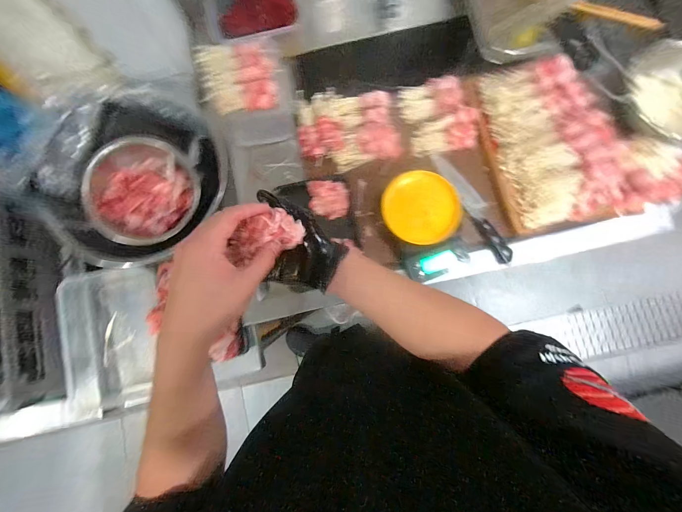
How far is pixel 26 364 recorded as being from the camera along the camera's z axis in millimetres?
565

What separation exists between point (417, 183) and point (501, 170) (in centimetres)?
18.9

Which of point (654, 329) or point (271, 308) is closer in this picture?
point (271, 308)

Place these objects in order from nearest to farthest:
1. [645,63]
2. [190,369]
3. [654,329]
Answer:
[190,369], [645,63], [654,329]

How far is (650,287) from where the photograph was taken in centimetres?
130.3

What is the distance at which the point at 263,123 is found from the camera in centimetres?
60.6

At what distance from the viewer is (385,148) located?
24.41 inches

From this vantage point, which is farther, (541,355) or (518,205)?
(518,205)

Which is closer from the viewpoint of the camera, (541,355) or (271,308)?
(541,355)

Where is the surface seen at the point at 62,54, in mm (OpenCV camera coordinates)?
(-543, -393, 566)

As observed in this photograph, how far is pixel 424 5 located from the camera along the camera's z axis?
2.339ft

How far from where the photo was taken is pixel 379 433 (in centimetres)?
36.0

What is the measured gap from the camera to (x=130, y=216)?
1.828ft

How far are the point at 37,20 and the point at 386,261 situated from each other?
767 mm

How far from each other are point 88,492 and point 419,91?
5.952 feet

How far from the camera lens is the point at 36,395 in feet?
1.729

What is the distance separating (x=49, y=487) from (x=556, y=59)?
2.056 m

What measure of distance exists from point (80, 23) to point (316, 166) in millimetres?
446

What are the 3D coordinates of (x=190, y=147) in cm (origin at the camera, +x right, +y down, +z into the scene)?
(-31.8, -22.8, 61.2)

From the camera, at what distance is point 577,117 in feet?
1.704

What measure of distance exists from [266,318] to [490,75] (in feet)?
2.327

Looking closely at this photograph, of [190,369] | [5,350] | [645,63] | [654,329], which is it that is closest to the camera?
[190,369]

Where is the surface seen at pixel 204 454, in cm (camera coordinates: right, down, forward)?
(-14.9, 21.7, 31.7)
